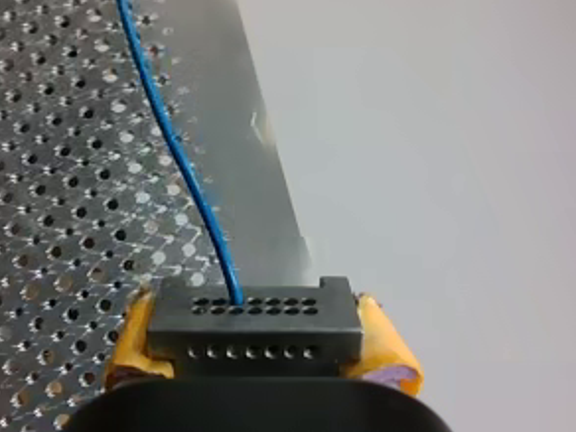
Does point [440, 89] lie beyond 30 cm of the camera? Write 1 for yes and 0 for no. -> 1
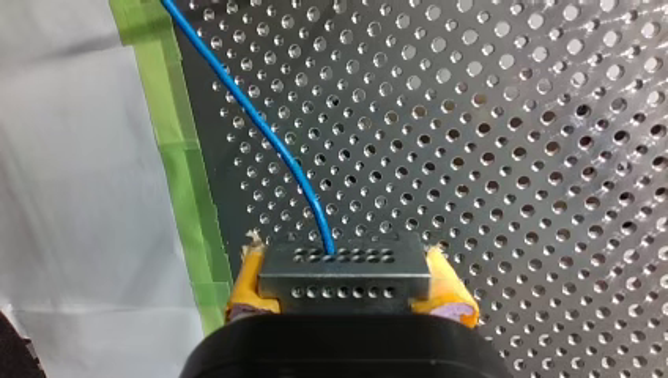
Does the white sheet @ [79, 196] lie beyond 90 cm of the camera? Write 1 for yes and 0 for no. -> 0
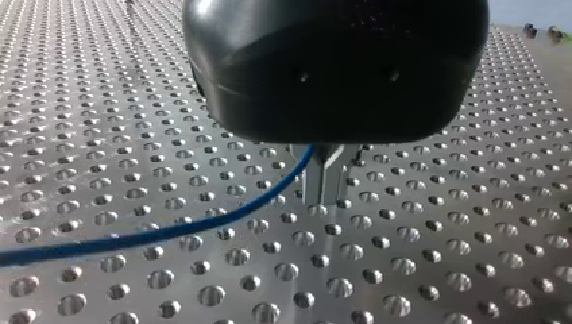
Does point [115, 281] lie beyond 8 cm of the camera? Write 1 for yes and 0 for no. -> 1
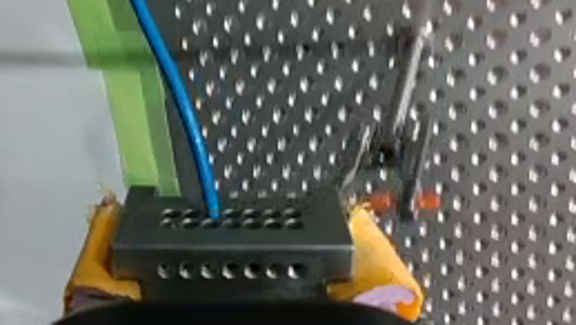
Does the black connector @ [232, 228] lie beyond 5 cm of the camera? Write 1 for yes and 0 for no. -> 1
